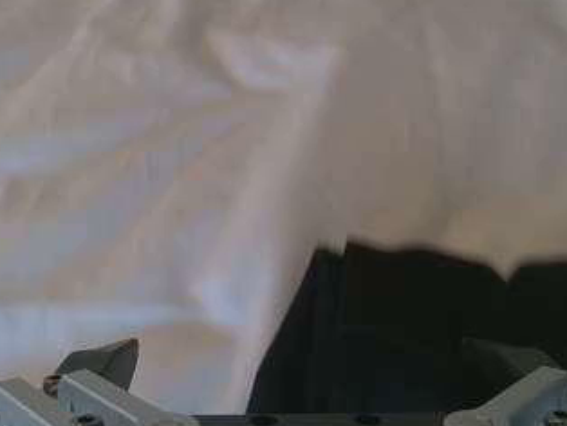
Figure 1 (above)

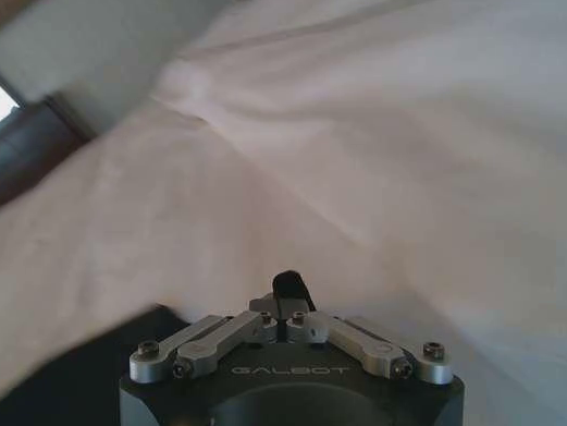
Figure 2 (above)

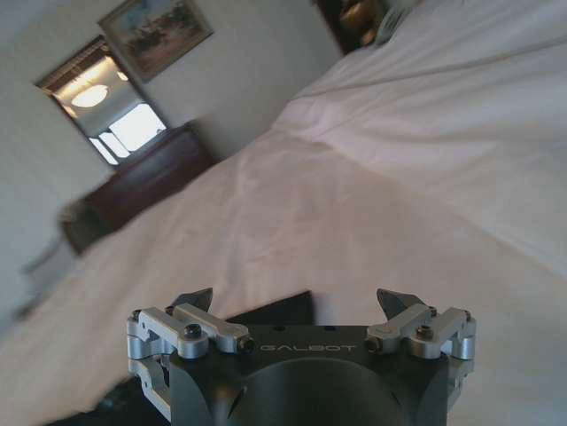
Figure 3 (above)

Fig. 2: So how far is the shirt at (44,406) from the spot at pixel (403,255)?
29.2 cm
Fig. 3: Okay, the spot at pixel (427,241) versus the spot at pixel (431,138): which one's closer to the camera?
the spot at pixel (427,241)
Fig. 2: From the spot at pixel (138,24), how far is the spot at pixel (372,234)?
344.0 cm
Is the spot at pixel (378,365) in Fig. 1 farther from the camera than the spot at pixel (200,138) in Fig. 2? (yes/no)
no
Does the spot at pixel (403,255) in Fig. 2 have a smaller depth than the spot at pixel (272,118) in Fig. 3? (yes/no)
yes
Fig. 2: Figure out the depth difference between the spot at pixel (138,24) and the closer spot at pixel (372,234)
290.8 cm
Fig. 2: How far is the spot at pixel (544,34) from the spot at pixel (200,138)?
58.1 cm
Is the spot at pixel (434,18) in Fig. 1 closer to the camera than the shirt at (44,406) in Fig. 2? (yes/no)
no
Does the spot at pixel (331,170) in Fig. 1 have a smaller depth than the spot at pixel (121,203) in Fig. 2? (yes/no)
yes
